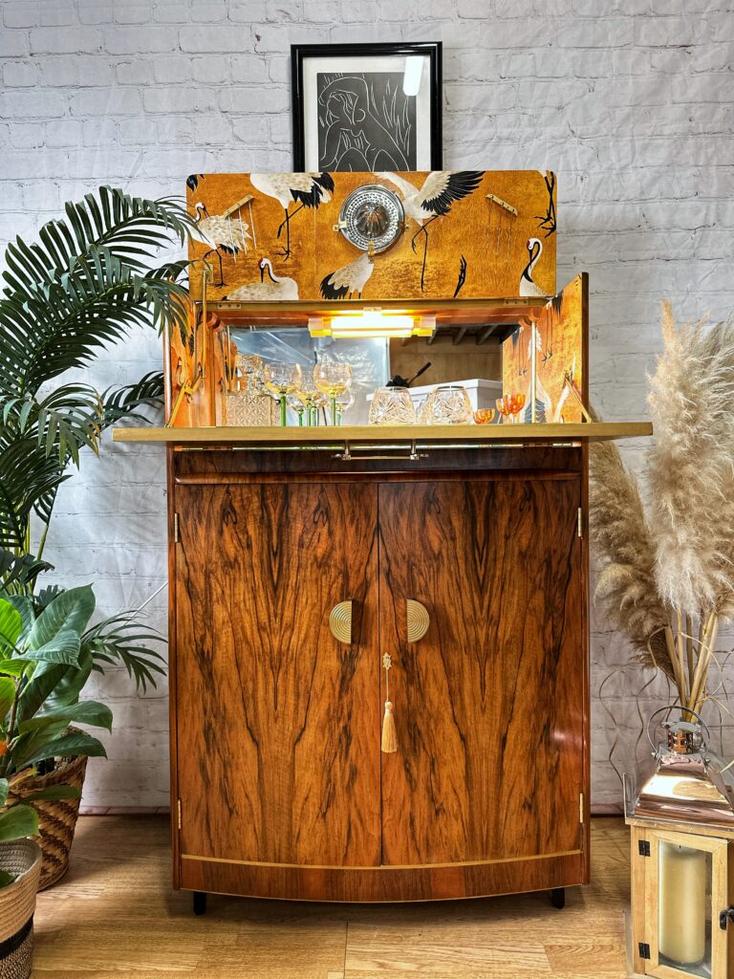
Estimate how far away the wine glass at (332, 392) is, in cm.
185.1
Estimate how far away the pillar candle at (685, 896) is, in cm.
139.9
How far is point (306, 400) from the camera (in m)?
1.875
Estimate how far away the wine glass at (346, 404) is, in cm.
189.6
